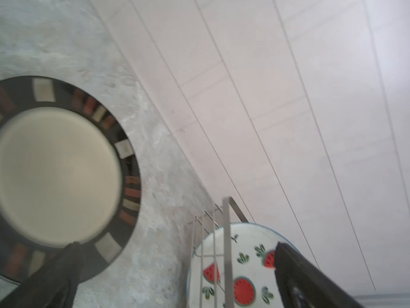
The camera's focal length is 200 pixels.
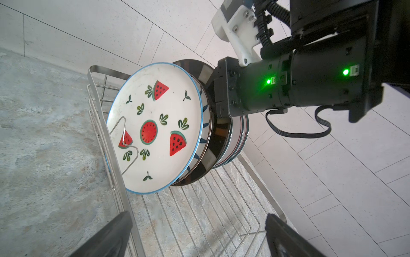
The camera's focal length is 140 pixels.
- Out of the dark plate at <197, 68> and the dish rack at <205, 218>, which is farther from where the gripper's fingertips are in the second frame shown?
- The dish rack
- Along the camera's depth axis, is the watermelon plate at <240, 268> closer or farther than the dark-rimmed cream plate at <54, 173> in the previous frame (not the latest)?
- Farther
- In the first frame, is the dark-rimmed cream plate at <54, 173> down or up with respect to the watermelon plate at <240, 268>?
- Up
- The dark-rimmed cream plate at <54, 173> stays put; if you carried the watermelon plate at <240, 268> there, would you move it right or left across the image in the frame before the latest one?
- Left
